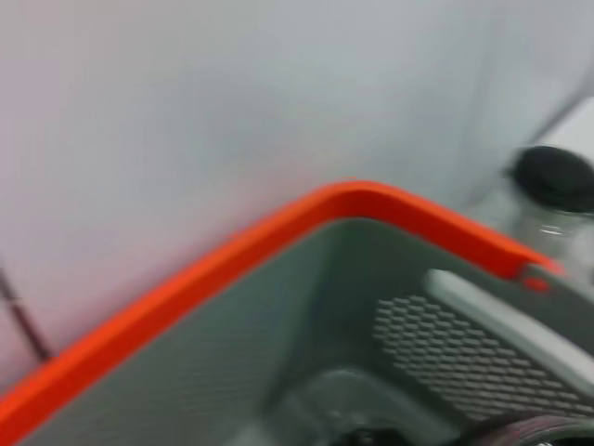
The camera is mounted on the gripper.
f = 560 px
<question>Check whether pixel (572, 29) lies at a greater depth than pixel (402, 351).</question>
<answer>Yes.</answer>
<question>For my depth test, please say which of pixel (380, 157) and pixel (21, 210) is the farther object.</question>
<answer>Pixel (380, 157).</answer>
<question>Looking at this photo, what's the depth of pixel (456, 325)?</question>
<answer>14.6 inches.</answer>
